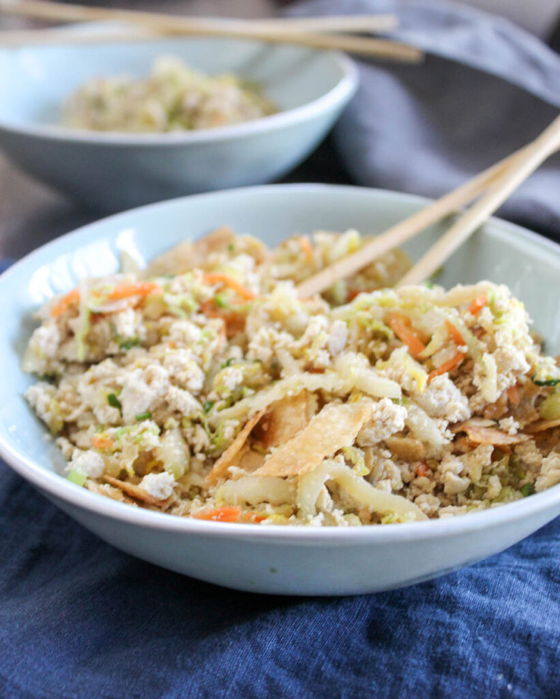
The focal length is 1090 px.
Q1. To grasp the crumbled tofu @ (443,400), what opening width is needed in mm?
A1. 12

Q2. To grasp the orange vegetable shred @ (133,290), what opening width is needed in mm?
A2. 4

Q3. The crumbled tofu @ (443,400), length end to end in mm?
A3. 18

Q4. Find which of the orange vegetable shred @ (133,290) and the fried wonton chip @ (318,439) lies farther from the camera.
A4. orange vegetable shred

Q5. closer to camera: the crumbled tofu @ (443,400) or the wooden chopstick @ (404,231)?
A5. crumbled tofu

